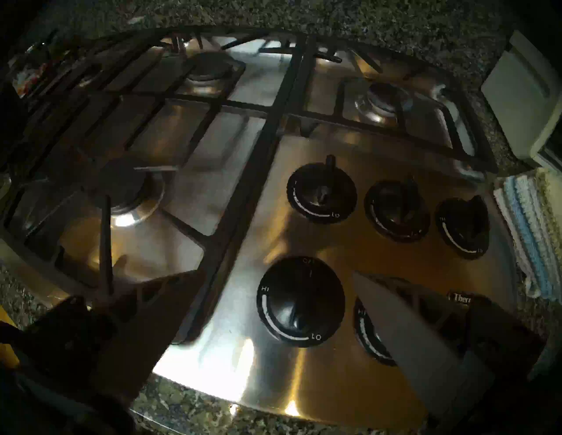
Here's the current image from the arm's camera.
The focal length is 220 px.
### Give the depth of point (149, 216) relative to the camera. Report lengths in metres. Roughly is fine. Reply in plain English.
About 0.22 metres from the camera.

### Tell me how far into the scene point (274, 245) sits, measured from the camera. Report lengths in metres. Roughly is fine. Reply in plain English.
It's 0.18 metres away.

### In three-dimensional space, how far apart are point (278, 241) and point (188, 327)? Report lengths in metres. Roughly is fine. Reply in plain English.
Approximately 0.09 metres.

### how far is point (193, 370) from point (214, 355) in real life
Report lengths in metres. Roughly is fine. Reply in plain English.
Roughly 0.02 metres.

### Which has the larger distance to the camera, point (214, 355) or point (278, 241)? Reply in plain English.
Point (278, 241) is farther.

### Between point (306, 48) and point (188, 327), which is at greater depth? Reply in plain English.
Point (306, 48) is more distant.

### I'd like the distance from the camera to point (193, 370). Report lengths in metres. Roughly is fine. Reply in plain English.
It's about 0.14 metres away.

